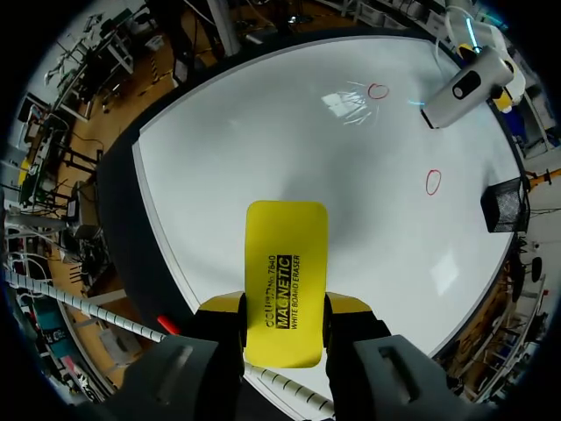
Need depth of the yellow eraser at x=286, y=264 from the camera.
Answer: Around 0.09 m
Please estimate how far the yellow eraser at x=286, y=264 lies from the surface at x=401, y=186.
Answer: Around 0.19 m
Hey, which is nearer the camera, the surface at x=294, y=256 or the surface at x=216, y=176?
Answer: The surface at x=294, y=256
Guess how far the surface at x=375, y=143 is from the lens.
Answer: Around 0.20 m
Is the surface at x=232, y=180 nearer to the camera than the surface at x=287, y=224, or the other way round?
Answer: The surface at x=287, y=224
Is the surface at x=401, y=186 nearer than 0.28 m to the camera or not? Answer yes or no.
Answer: Yes
What depth does the camera see the surface at x=373, y=203 at?
Answer: Around 0.20 m
Kindly provide the distance between the surface at x=294, y=256 and the surface at x=375, y=143.
Answer: Around 0.19 m
